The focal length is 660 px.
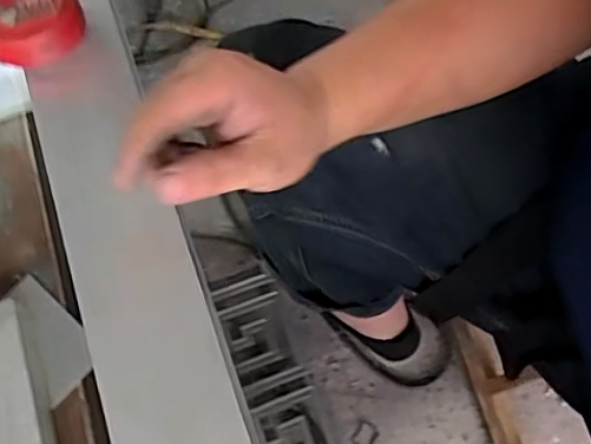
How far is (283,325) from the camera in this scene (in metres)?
0.890

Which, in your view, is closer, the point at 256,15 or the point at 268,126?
the point at 268,126

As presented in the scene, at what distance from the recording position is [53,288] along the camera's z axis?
465mm

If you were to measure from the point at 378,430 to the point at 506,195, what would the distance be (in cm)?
48.3

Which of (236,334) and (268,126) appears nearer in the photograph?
(268,126)

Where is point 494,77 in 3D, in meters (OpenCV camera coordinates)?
(0.128, -0.093, 0.418)

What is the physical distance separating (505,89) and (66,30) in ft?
0.951

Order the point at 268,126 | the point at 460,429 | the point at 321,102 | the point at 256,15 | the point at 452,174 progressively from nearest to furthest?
the point at 268,126
the point at 321,102
the point at 452,174
the point at 460,429
the point at 256,15

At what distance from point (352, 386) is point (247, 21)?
0.623m

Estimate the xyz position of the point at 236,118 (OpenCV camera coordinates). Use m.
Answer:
(-0.030, -0.053, 0.332)

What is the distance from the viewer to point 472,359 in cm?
84.4

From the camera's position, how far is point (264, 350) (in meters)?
0.873

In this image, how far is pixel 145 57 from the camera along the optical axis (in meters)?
1.048

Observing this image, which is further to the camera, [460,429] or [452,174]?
[460,429]

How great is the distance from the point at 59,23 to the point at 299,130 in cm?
18.4

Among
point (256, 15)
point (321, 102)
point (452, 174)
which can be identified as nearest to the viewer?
point (321, 102)

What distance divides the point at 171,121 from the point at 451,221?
0.231m

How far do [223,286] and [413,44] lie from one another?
0.569m

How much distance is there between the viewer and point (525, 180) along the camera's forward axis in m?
0.447

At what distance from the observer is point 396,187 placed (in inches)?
18.55

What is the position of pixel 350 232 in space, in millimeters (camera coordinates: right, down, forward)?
(43, 6, 514)

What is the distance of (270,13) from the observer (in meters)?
1.129

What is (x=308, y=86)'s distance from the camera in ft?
1.220
